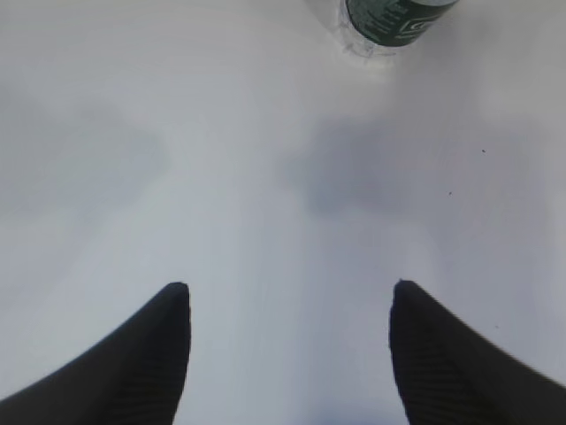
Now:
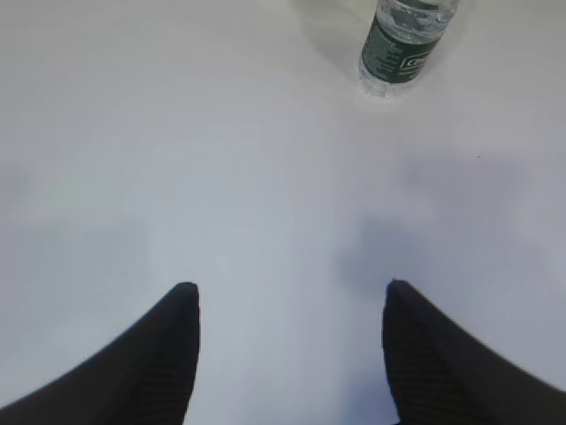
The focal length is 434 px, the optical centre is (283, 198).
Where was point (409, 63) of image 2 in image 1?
[413, 26]
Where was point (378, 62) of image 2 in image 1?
[369, 18]
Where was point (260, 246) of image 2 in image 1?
[191, 266]
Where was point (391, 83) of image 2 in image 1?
[381, 45]
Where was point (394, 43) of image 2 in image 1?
[398, 0]
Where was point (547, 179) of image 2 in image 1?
[557, 184]
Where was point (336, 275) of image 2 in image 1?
[287, 305]
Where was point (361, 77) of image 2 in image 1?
[340, 24]
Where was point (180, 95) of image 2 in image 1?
[77, 35]
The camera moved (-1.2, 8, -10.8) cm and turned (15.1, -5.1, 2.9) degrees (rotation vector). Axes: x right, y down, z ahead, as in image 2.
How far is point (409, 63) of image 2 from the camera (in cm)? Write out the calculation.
Same point in image 1: (413, 26)
Lens distortion: small
Without the rotation = (413, 26) rotated by (-15.1, 5.1, -2.9) degrees = (440, 138)
Parallax in y = 138 − 63 = 75 px
Pixels from centre = 138 − 198 = -60 px
Depth = (focal length × move down − pixels from centre × move ahead) ÷ parallax = (434 × 8 − (-60) × (-10.8)) ÷ 75 = (3472 − 648) ÷ 75 = 2824 ÷ 75 = 37.7 cm
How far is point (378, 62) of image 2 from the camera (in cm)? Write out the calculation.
Same point in image 1: (369, 18)
Lens distortion: small
Without the rotation = (369, 18) rotated by (-15.1, 5.1, -2.9) degrees = (396, 134)
Parallax in y = 134 − 62 = 72 px
Pixels from centre = 134 − 198 = -64 px
Depth = (focal length × move down − pixels from centre × move ahead) ÷ parallax = (434 × 8 − (-64) × (-10.8)) ÷ 72 = (3472 − 691.2) ÷ 72 = 2780.8 ÷ 72 = 38.6 cm
